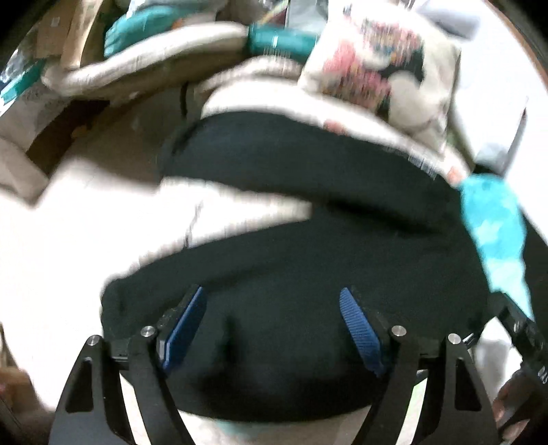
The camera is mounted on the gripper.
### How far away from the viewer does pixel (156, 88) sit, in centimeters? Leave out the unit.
34.0

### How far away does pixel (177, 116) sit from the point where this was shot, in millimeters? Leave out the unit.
791

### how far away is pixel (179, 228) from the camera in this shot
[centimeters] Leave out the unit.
19.4

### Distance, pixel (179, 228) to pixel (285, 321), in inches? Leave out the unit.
5.2

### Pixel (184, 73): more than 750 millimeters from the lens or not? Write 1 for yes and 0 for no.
0

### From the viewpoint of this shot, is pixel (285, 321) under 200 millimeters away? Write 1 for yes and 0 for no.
1

